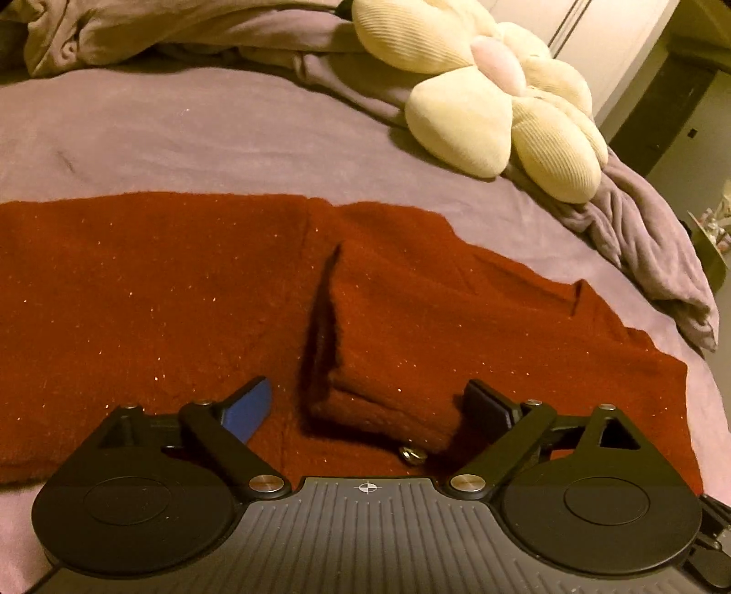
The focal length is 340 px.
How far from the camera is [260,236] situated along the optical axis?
0.179 metres

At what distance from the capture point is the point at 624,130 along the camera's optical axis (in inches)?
97.94

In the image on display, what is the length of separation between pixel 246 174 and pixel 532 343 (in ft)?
0.778

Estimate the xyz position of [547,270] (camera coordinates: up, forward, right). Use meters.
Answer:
(0.033, 0.315, 0.185)

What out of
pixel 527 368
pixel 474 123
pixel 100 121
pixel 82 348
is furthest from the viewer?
pixel 474 123

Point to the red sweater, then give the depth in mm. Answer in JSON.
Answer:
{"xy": [160, 311], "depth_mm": 130}

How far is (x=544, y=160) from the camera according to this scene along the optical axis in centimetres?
40.4

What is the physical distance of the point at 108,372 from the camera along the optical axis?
99mm

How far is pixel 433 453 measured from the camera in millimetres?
127

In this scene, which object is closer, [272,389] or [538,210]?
[272,389]

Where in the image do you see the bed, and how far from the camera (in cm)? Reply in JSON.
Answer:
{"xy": [192, 137], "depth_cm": 24.8}

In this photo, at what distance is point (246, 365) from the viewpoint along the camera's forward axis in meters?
0.131

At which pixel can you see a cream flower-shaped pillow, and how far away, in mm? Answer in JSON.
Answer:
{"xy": [503, 105], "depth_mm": 399}

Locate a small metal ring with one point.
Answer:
[411, 455]

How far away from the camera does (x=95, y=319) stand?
0.110m

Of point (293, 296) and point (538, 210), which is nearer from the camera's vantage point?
point (293, 296)

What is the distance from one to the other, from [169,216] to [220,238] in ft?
0.119

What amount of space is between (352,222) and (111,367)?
0.162 metres

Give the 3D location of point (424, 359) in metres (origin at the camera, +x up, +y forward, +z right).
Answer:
(-0.028, 0.160, 0.028)

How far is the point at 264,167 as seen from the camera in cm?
25.3

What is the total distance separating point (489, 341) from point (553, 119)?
41.7 centimetres
